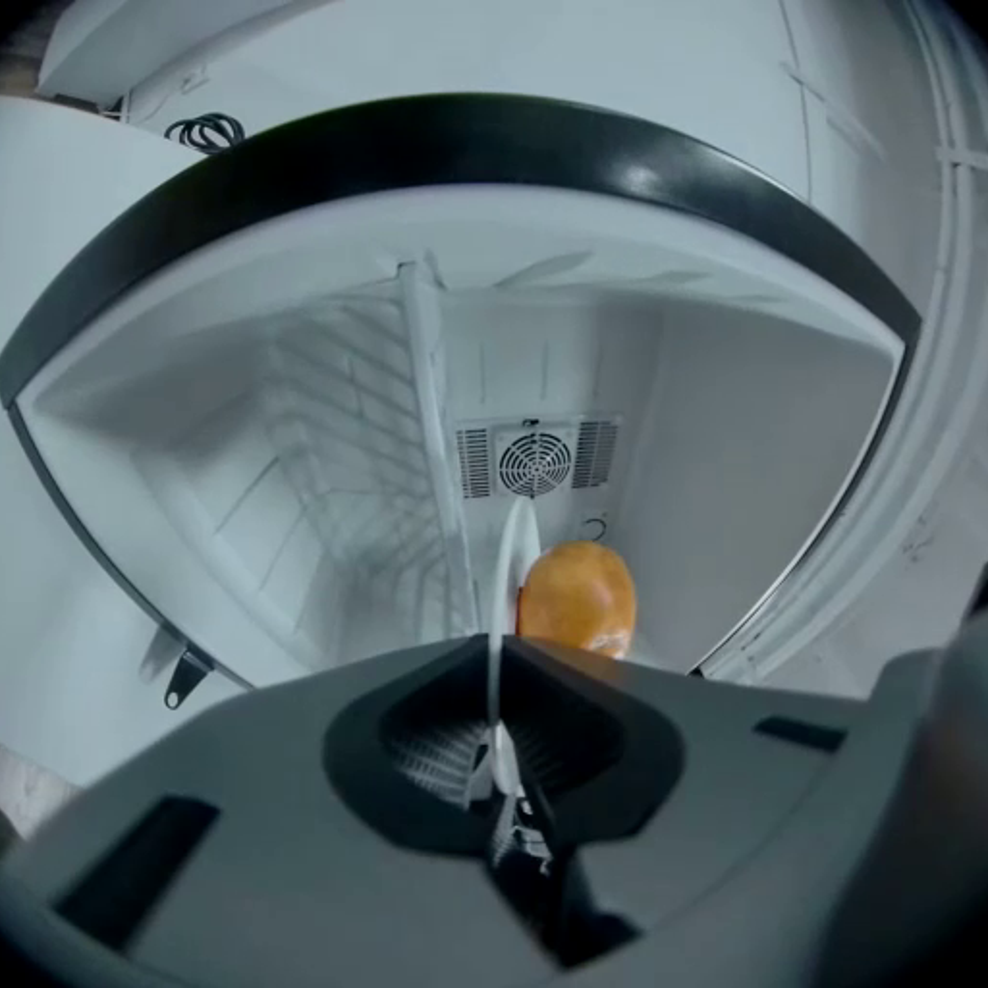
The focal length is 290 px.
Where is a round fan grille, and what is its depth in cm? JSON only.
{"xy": [535, 464], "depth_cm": 31.5}
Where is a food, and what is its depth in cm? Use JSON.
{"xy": [579, 599], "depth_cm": 14.0}
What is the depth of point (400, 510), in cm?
34.0
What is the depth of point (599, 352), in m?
0.258
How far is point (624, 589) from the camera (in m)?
0.144
